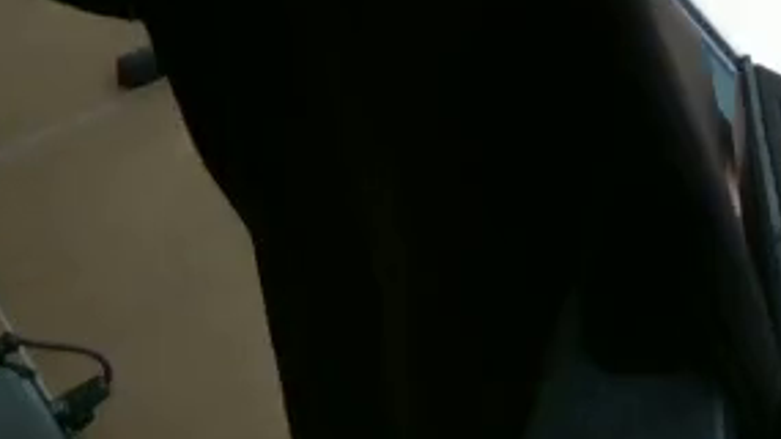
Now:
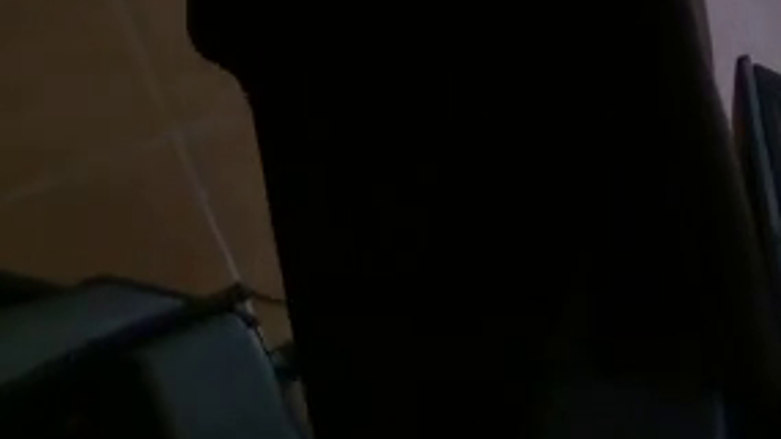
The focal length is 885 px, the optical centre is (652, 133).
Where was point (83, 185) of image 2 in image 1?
out of view
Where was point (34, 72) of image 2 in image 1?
out of view
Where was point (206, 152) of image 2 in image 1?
out of view
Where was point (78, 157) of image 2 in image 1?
out of view
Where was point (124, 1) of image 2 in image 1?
out of view
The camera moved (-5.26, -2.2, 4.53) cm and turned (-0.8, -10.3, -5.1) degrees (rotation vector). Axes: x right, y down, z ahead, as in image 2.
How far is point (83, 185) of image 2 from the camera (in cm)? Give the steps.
Match in image 1: out of view, so can't triangulate
Depth by eye: about 107.7 cm
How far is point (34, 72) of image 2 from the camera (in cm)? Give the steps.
Match in image 1: out of view, so can't triangulate
Depth by eye: about 111.4 cm
